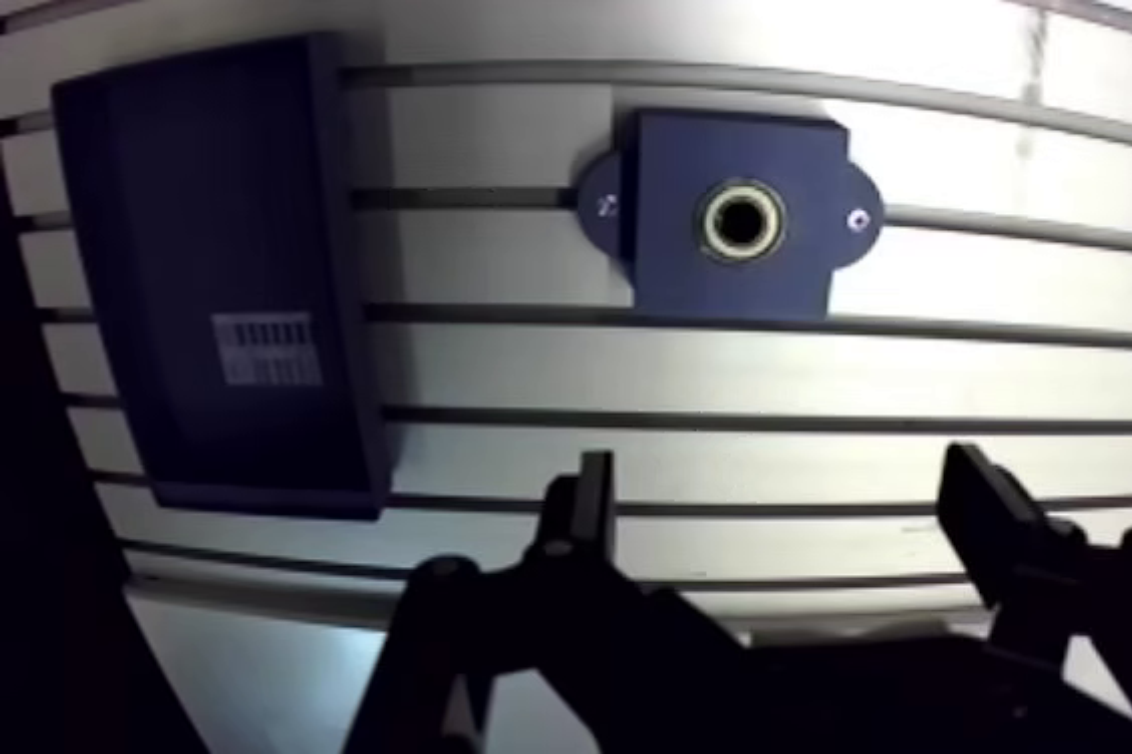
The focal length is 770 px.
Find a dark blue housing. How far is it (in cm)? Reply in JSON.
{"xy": [673, 257], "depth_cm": 27.8}
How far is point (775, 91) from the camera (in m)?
0.277
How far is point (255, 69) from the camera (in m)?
0.255
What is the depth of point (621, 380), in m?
0.331
